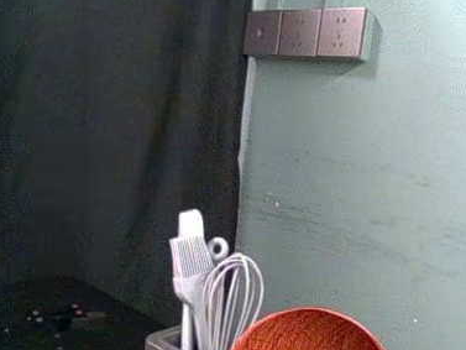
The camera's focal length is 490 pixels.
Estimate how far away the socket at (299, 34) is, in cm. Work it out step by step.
Actual size ≈ 8.3 cm
Opposite edges: (297, 56), (302, 10)
Size in pixels = √((302 − 297)² + (56 − 10)²) = 46 px
Distance = focal length × actual size ÷ size in pixels = 490 × 8.3 ÷ 46 = 88.4 cm
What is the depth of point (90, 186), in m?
0.889
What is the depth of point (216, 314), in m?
0.383
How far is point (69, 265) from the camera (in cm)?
89.6
